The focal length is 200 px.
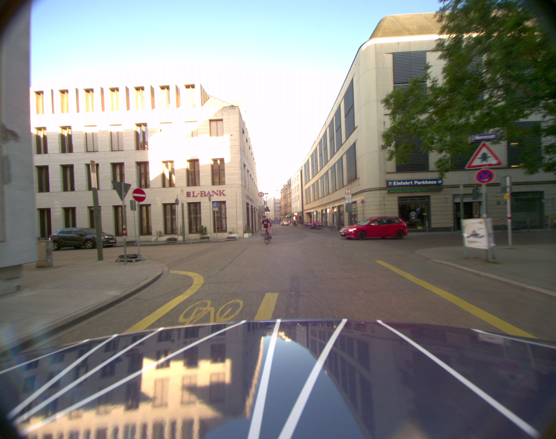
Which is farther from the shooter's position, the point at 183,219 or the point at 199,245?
the point at 183,219

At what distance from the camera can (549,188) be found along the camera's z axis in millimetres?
17712

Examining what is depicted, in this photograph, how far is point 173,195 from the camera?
18393 millimetres

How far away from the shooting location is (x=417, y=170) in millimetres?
17879

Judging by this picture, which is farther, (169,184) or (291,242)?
(169,184)

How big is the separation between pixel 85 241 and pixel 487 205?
33.4m

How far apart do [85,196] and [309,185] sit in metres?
40.1

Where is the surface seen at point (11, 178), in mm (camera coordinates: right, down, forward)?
(-5825, -946, 4246)

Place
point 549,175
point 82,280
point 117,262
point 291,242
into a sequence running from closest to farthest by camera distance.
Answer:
1. point 82,280
2. point 117,262
3. point 291,242
4. point 549,175

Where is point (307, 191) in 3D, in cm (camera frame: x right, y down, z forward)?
(742, -783, 5162)

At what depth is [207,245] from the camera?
1373 centimetres

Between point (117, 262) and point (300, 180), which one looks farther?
point (300, 180)

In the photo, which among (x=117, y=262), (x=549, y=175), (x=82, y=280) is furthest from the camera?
(x=549, y=175)

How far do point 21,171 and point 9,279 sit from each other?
2.42 metres

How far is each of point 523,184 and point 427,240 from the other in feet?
51.5

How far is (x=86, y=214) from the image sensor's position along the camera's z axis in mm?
18569

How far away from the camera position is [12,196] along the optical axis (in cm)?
424

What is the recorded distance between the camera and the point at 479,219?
18.3 m

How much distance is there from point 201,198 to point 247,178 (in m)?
5.96

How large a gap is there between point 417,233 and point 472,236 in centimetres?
1105

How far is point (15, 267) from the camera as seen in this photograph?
14.0ft

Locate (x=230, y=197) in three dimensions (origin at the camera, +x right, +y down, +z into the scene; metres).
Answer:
(-4.58, -2.23, 18.30)

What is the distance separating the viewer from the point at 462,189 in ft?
53.0
